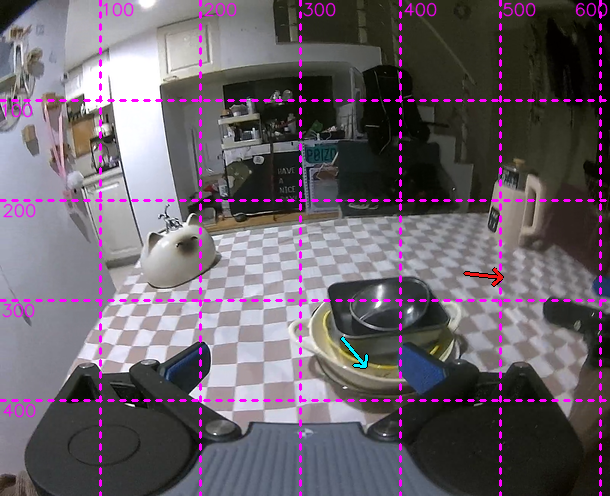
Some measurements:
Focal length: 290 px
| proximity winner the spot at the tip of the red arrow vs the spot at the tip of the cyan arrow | spot at the tip of the cyan arrow |
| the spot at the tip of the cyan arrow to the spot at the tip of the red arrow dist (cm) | 43 |
